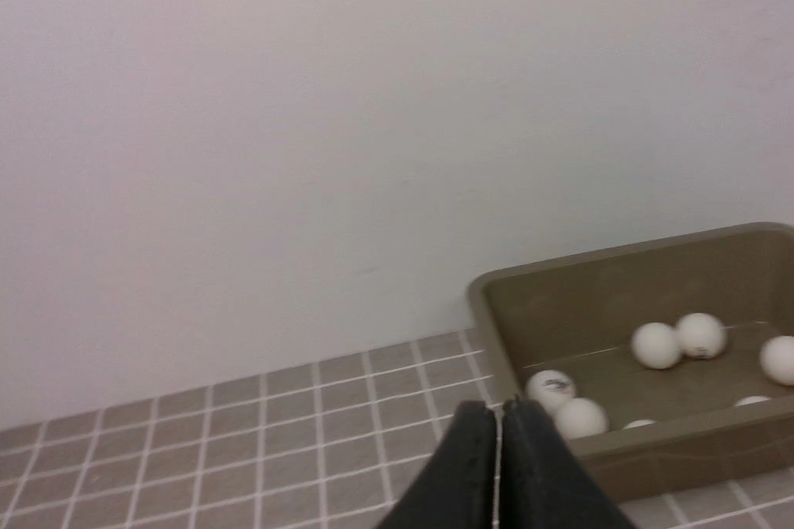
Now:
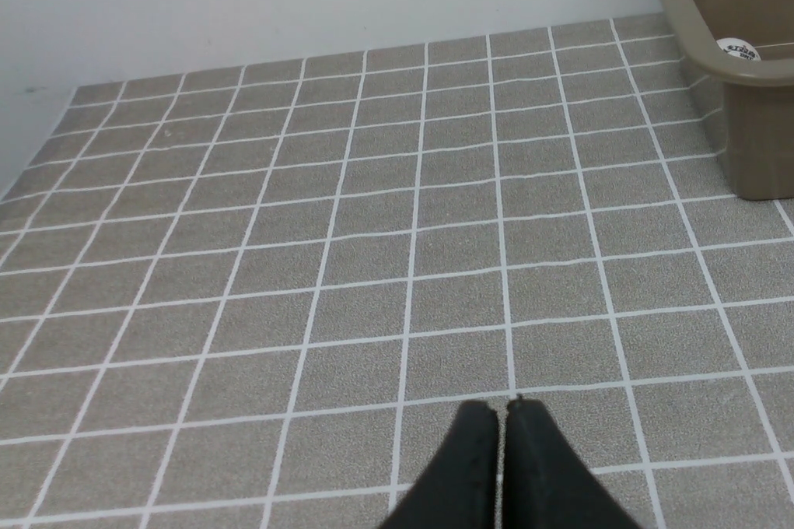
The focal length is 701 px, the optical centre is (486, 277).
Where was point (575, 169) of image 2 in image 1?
hidden
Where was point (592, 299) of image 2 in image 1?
out of view
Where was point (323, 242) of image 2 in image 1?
out of view
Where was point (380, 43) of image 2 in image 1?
[275, 363]
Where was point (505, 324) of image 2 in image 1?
out of view
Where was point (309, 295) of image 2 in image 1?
out of view
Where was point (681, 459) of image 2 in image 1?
out of view
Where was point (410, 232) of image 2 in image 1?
out of view
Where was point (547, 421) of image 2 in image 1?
on the gripper
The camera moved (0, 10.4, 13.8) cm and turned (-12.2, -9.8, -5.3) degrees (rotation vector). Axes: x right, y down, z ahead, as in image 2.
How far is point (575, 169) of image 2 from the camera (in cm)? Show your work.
Match in image 1: hidden, so can't triangulate
Depth by eye ≈ 39.6 cm
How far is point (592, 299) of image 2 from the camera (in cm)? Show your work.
Match in image 1: out of view, so can't triangulate
Depth by eye ≈ 32.0 cm
